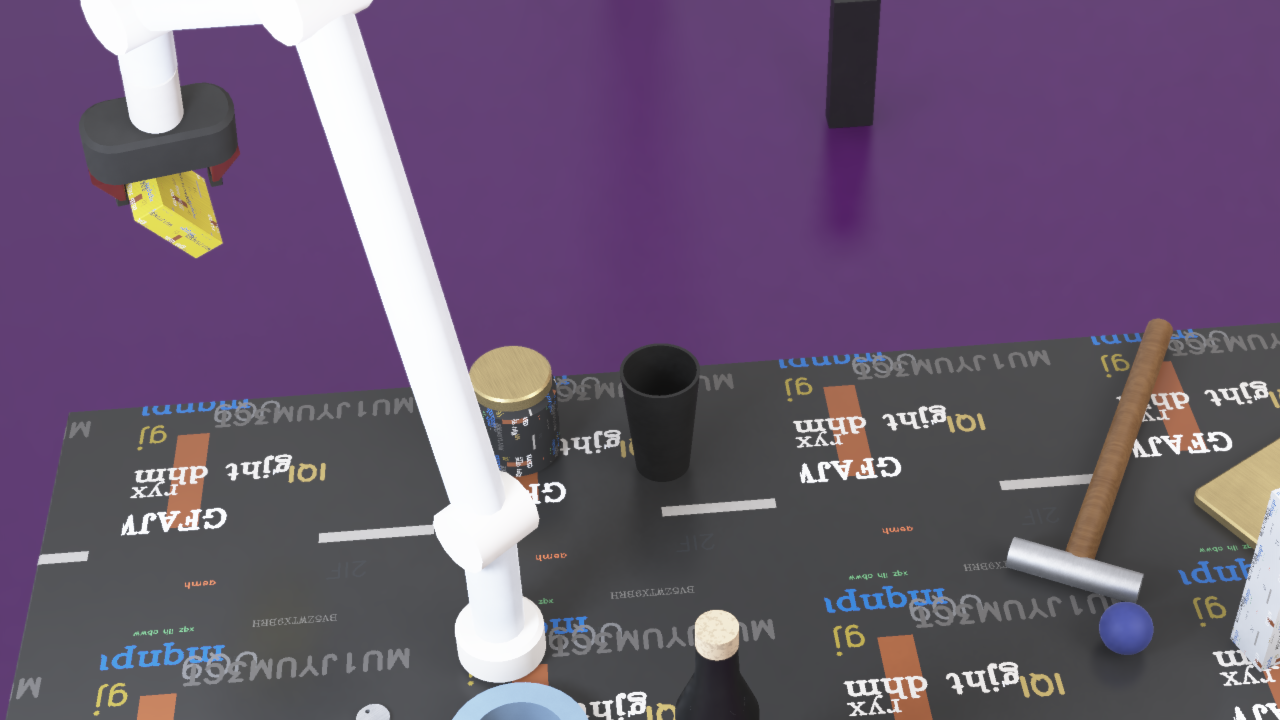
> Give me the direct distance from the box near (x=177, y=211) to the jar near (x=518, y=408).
roughly 0.33 m
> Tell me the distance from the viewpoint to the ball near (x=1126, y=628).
roughly 1.53 m
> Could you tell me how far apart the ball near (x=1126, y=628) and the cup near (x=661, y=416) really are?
roughly 0.42 m
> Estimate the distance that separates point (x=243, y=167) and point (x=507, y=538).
roughly 2.04 m
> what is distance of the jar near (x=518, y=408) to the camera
roughly 1.66 m
